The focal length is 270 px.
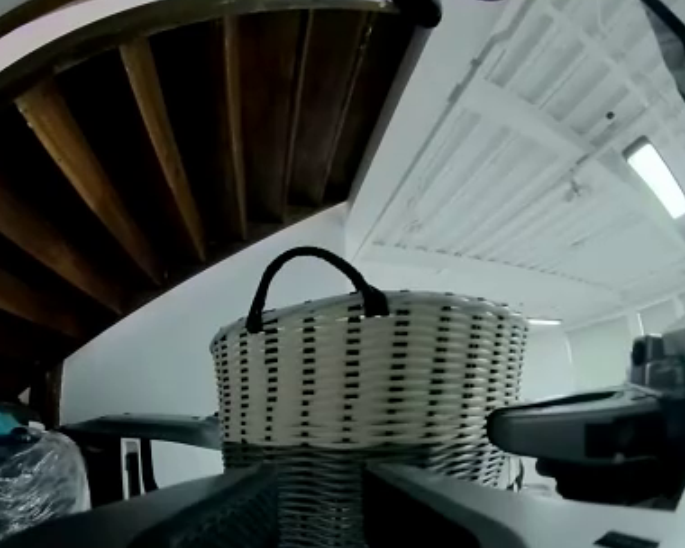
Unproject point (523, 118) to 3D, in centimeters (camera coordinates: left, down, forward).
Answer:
(-98.1, -88.3, 130.9)

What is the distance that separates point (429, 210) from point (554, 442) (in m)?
2.345

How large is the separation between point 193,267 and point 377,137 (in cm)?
129.4

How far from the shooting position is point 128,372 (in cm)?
122.8

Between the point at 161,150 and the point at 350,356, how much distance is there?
1.013 m

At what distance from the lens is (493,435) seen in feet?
0.474

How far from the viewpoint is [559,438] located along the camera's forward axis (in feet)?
0.378

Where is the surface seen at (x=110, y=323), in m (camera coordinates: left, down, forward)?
(1.357, 0.236, 1.263)

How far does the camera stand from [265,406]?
0.765 ft

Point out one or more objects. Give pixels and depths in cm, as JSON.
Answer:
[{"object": "basket", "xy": [368, 406], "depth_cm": 20.6}, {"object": "wooden staircase", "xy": [103, 188], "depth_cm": 79.5}]

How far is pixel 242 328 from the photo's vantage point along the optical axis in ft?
0.893

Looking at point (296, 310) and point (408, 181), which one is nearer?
point (296, 310)

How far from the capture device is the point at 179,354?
136.6 cm

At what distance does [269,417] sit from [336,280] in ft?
5.480

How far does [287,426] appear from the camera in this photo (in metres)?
0.216

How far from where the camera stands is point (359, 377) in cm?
21.4

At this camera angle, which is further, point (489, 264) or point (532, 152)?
point (489, 264)

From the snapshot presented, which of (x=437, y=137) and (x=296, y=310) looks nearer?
(x=296, y=310)
